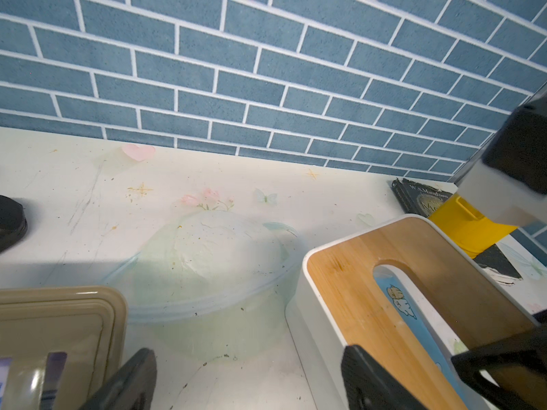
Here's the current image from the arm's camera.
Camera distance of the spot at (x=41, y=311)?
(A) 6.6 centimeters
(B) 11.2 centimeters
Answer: (B)
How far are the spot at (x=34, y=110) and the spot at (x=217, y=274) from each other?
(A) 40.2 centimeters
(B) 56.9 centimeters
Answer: (A)
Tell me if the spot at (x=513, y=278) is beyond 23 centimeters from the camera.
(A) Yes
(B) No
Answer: (A)
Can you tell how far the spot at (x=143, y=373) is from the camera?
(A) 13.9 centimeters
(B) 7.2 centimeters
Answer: (B)
